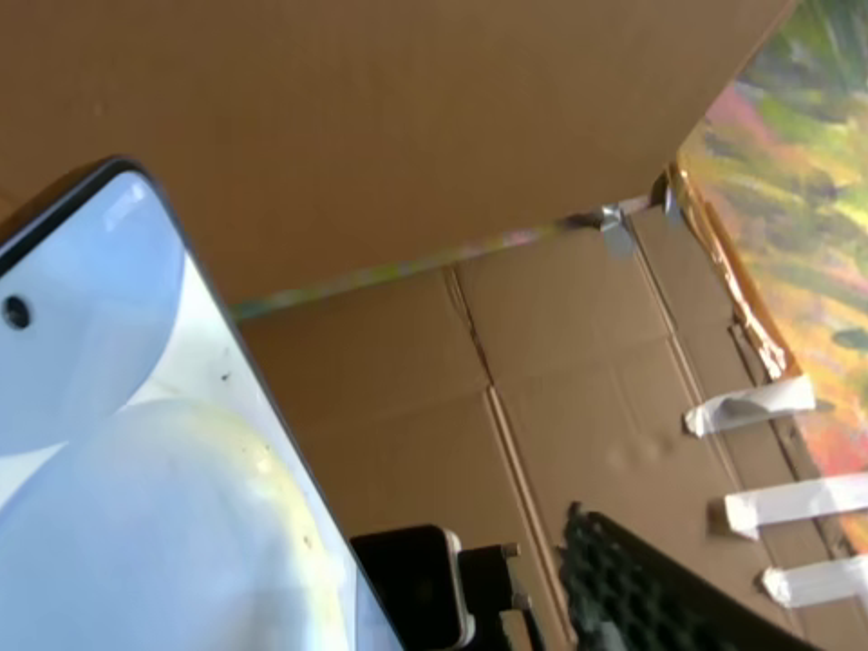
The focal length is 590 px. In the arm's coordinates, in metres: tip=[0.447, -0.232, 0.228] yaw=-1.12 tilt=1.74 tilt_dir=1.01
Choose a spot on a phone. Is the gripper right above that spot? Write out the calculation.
Phone: pixel (51, 496)
Going straight down, the gripper lands at: (287, 555)
Offset right in the picture ~ -0.021 m
Offset up in the picture ~ -0.041 m (as if seen from straight overhead; perspective puts the point's pixel above the landing spot)
Picture right, in the arm's axes = (cos(yaw), sin(yaw)) = (cos(-1.12), sin(-1.12)) = (0.436, -0.900)
Picture up, in the arm's axes = (-sin(yaw), cos(yaw)) = (0.900, 0.436)
Move = offset right * picture right + offset up * picture up = -0.021 * (0.436, -0.900) + (-0.041) * (0.900, 0.436) = (-0.046, 0.001) m
New position = tip + move = (0.447, -0.232) + (-0.046, 0.001) = (0.401, -0.231) m
Length of the move = sqrt((-0.046)**2 + 0.001**2) = 0.046 m
Lined up (within 0.02 m)? 0.046 >= 0.02, so no
